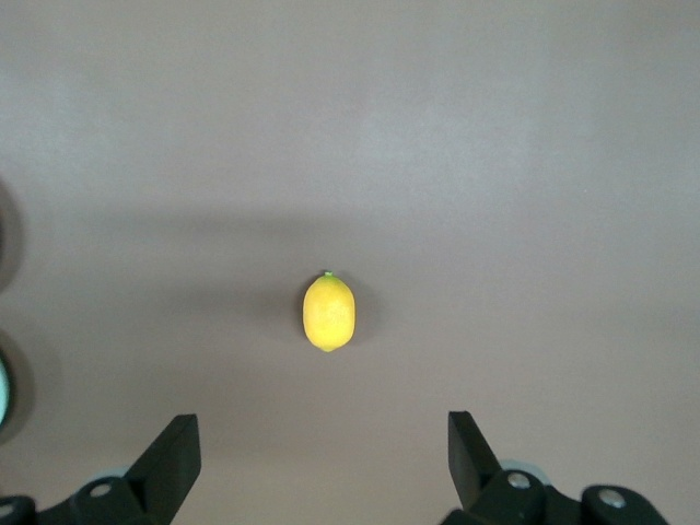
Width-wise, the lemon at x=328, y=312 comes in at 6.1 centimetres.
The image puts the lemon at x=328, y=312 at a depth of 46.9 centimetres.
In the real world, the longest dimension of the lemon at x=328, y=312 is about 9.2 centimetres.
